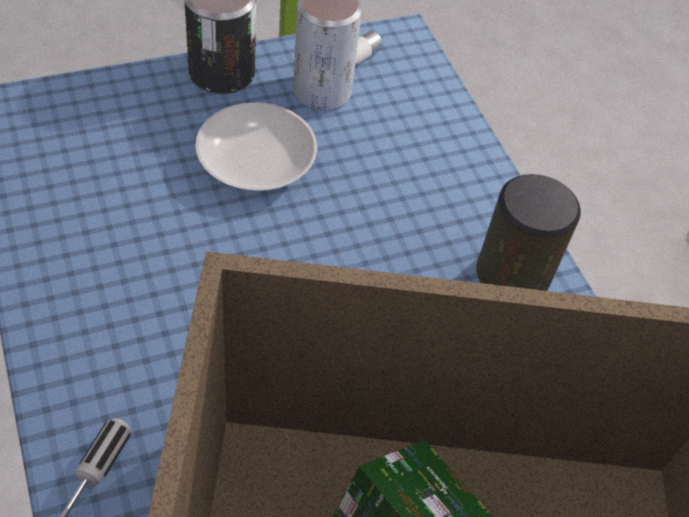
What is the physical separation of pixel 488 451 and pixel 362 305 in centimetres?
23.2

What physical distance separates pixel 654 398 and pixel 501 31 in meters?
2.036

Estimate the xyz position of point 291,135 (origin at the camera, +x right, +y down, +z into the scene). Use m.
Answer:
(-0.056, -0.130, 0.991)

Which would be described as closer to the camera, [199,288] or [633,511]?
[199,288]

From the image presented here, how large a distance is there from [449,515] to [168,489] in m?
0.212

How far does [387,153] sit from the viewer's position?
100.2 cm

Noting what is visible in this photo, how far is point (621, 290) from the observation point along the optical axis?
2.076 m

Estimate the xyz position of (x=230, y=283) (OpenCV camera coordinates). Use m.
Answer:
(-0.077, 0.017, 0.630)

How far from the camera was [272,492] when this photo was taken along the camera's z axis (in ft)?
2.479

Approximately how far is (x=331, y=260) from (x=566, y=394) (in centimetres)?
28.7

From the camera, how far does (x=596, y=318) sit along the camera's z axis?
629 mm

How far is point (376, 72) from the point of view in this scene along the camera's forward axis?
1079 millimetres

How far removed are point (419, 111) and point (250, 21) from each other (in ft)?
0.696

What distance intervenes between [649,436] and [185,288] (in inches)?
16.89

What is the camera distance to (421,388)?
0.721 meters

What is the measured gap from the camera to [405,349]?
678mm

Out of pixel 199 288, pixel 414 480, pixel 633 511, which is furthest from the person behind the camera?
pixel 633 511

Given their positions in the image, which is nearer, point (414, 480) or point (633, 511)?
point (414, 480)

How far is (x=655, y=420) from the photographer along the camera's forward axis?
730 mm

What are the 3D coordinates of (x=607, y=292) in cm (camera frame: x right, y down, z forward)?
(58.2, 7.6, 207.0)

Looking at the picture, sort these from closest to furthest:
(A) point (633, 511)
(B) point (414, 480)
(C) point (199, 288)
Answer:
(C) point (199, 288) → (B) point (414, 480) → (A) point (633, 511)

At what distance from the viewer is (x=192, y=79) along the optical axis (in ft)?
3.385
